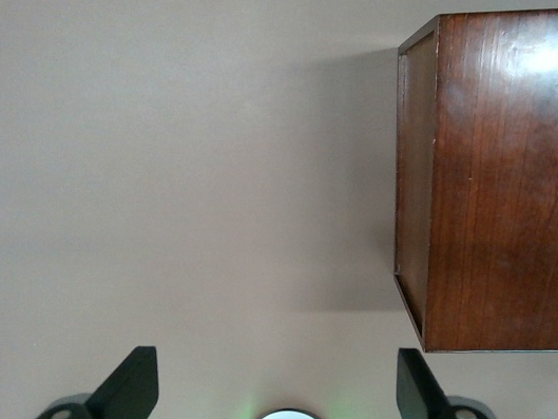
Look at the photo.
Q1. Determine whether the box at <520, 179> or the spot at <181, 288> is closer to the camera.
A1. The box at <520, 179>.

Q2. Camera distance of the spot at <88, 11>?
A2. 0.600 meters.

Q3. Using depth, how far is the spot at <155, 84> from the box at <520, 179>?
A3. 0.500 meters.

Q4. depth of the spot at <63, 404>
A4. 0.115 meters.

